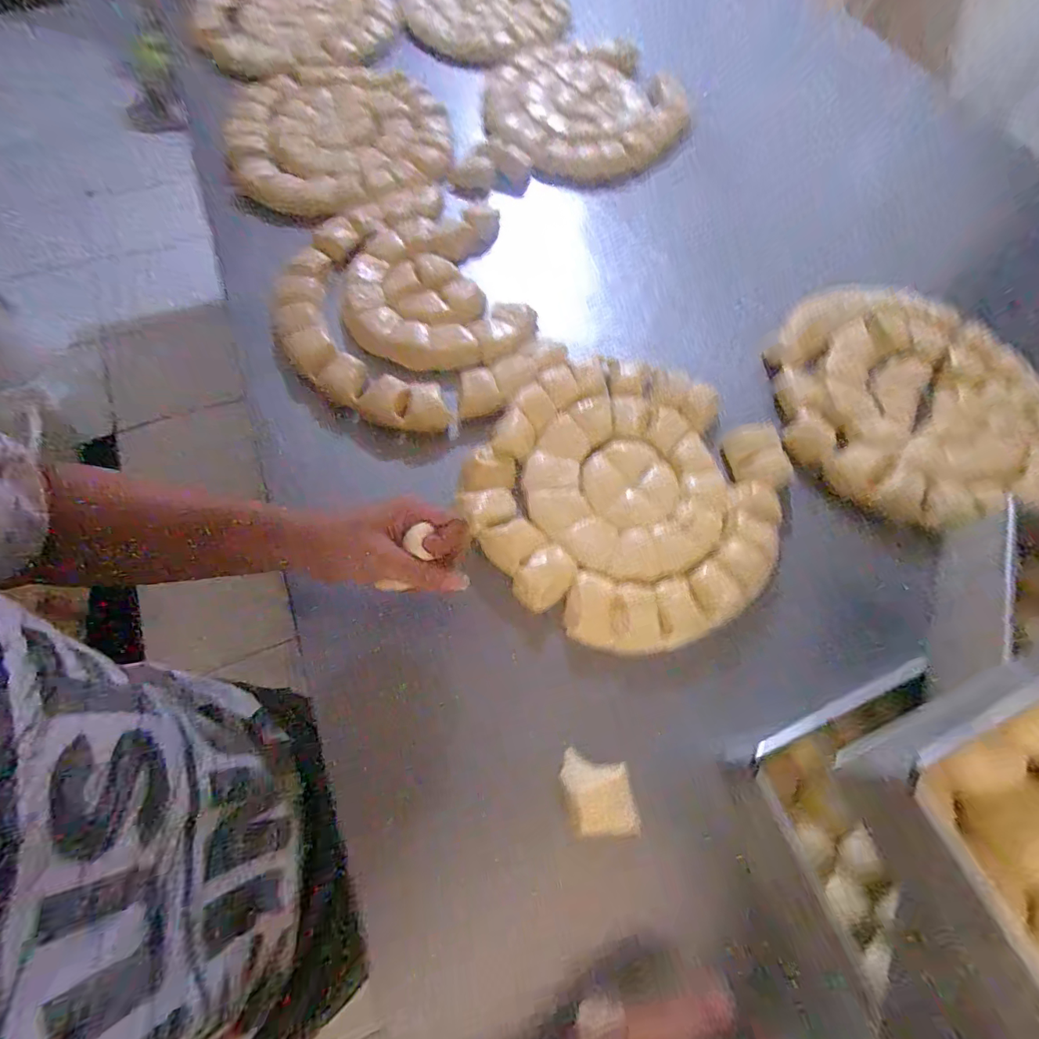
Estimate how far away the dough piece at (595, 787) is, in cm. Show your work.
Edges: (581, 754), (581, 837)
Real size: about 5.7 cm
Size in the image = 837 - 754 = 83 px
Focal length: about 480 px
Distance from the camera = focal length * real size / size in the image = 480 * 5.7 / 83 = 33.0 cm
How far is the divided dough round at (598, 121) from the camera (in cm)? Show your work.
Edges: (482, 112), (690, 112)
Real size: about 29.6 cm
Size in the image = 690 - 482 = 208 px
Distance from the camera = focal length * real size / size in the image = 480 * 29.6 / 208 = 68.3 cm
